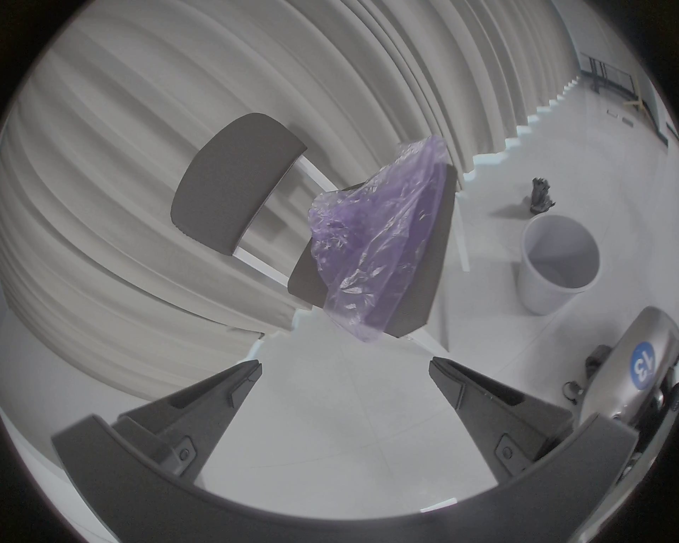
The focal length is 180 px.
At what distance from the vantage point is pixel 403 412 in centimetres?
50.3

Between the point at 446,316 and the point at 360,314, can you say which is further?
the point at 446,316

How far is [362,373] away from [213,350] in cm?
105.1

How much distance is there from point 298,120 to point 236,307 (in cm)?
83.0

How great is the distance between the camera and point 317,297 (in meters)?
0.379

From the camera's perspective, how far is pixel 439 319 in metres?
0.598

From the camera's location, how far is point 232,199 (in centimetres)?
37.8

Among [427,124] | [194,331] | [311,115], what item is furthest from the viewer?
[194,331]

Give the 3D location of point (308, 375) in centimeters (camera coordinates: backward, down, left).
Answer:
(-81.2, 50.6, 14.9)

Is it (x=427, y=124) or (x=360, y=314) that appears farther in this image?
(x=427, y=124)

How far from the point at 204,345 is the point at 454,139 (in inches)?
73.61

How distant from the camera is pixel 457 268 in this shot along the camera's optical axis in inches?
25.23

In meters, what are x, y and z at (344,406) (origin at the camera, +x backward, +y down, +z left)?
(-0.634, 0.539, -0.022)

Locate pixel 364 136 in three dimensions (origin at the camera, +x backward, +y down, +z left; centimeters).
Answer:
(-61.3, -53.2, -10.0)

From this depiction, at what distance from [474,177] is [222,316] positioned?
1.558m

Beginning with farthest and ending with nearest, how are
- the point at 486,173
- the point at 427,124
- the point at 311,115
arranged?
the point at 486,173, the point at 427,124, the point at 311,115

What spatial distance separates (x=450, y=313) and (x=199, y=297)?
109.0cm

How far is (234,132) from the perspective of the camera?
0.356m

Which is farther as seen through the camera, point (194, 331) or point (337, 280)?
point (194, 331)

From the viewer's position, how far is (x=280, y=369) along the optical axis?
946 millimetres

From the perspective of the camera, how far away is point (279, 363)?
3.197 ft

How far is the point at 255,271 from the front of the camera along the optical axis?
2.563 feet

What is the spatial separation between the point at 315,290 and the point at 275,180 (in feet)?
1.030
